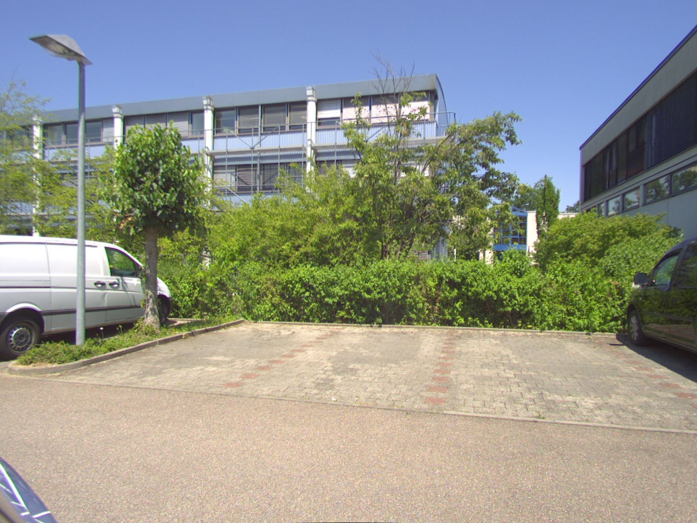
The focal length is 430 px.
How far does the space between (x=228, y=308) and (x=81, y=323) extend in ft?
14.9

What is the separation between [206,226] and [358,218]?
415cm

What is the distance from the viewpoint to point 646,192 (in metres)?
19.7

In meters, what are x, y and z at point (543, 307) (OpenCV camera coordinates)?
(4.04, 0.91, 8.95)

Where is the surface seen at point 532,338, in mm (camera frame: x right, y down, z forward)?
(3431, 1389, 8055)

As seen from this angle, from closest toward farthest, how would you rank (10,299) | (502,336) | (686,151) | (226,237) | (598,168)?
1. (10,299)
2. (502,336)
3. (226,237)
4. (686,151)
5. (598,168)

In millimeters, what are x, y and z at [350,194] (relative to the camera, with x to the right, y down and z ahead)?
(41, -1715, 11446)

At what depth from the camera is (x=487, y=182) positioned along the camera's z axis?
498 inches

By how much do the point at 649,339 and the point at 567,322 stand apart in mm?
1741

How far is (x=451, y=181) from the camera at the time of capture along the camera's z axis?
490 inches

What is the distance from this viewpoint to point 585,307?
8.72 meters

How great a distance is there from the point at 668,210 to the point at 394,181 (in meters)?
13.3

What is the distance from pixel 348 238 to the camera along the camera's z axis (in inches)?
427

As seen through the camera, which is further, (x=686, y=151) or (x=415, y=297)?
(x=686, y=151)

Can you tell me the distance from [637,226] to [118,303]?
50.0 feet

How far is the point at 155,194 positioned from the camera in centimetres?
745

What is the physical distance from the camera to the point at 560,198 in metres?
35.2

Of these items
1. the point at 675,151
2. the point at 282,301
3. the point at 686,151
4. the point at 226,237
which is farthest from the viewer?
the point at 675,151

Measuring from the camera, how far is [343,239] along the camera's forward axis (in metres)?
10.8

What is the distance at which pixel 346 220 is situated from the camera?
11.2 meters

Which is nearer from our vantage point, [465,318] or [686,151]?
[465,318]

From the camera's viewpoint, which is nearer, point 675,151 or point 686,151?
point 686,151

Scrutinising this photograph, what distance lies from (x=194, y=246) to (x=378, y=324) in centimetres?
944
